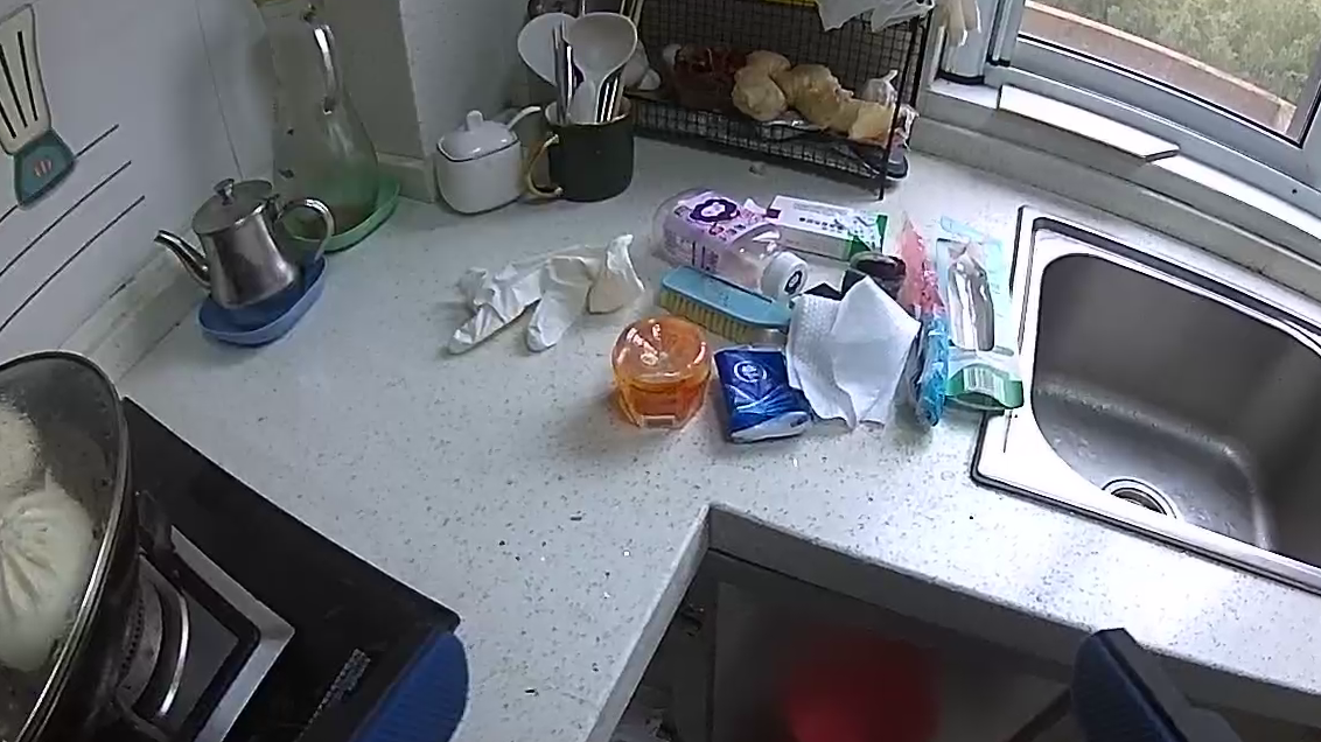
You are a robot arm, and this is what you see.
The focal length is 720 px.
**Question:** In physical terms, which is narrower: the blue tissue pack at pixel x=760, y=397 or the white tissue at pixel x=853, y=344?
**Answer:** The blue tissue pack.

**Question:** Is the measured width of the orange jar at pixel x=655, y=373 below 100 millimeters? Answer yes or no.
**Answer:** Yes.

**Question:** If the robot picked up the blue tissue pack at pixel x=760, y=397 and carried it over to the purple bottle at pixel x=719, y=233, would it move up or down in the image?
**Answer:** Up.

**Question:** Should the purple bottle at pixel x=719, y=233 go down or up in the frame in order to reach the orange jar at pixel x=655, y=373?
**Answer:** Down.

